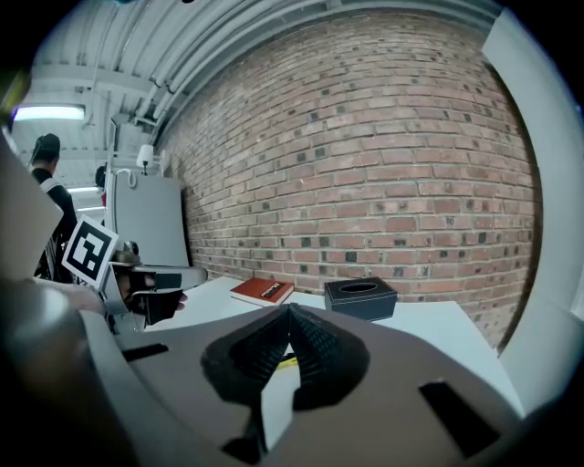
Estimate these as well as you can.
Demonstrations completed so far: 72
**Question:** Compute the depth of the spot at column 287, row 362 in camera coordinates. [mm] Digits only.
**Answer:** 243

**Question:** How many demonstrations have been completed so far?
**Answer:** 72 demonstrations

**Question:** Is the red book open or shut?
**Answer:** The red book is shut.

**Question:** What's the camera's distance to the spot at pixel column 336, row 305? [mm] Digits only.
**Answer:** 337

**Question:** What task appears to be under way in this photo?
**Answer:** A gripper appears to be handling or approaching objects at a white table.

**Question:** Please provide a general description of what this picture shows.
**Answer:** A wide-angle view past dark gripper fingers shows a white table against a brick wall, with a red book and a dark box on it, while another device bearing a black-and-white marker and a person in dark clothing are visible on the left.

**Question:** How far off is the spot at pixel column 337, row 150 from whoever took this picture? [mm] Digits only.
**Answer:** 451

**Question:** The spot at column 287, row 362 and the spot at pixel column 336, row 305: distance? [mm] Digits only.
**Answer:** 187

